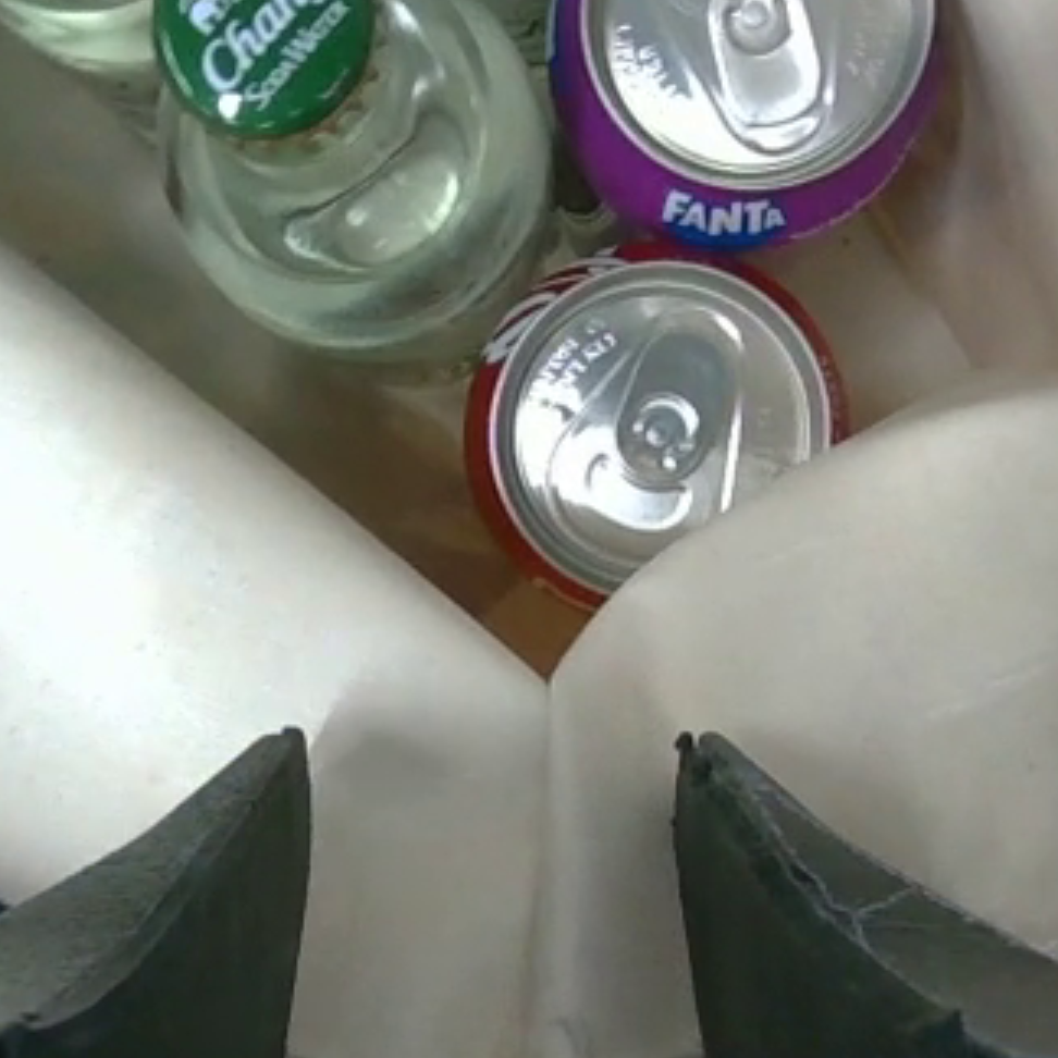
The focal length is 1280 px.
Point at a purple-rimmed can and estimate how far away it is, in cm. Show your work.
Position in the image: (742, 27)
Edge pixels: (553, 48), (935, 48)
Size in the image = 935 − 553 = 382 px
True size ≈ 5.9 cm
Distance = focal length × true size ÷ size in the image = 1280 × 5.9 ÷ 382 = 19.8 cm
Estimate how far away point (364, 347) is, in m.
0.21
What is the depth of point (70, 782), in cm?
16.2
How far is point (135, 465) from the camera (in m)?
0.17
